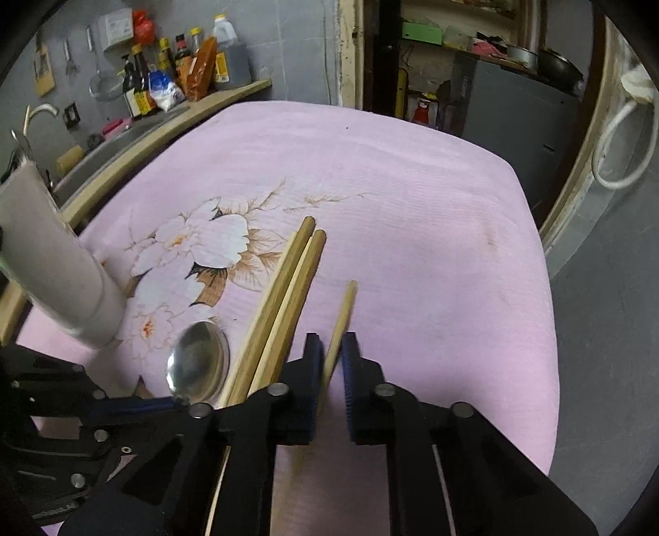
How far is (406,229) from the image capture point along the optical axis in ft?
0.56

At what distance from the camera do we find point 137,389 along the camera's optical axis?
109 mm

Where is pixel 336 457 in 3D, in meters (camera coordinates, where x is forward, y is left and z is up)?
(0.091, -0.004, -0.080)

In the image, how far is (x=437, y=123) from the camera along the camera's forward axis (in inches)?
48.67

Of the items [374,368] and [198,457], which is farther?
[374,368]

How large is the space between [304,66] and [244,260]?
25.55 inches

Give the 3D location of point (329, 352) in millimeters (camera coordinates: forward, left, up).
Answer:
(121, -1, -38)

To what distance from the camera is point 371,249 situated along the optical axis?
0.533ft

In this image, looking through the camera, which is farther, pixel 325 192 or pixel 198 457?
pixel 325 192

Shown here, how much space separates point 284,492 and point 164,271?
160 mm

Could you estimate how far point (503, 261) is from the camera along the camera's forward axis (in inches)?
5.79

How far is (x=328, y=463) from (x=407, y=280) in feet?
0.36

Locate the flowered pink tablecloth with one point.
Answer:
[412, 205]

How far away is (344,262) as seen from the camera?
6.22 inches

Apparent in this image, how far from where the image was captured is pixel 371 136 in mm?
251

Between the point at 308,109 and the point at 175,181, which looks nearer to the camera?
the point at 175,181

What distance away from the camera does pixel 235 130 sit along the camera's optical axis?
0.29 metres

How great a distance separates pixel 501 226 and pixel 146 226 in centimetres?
31.6
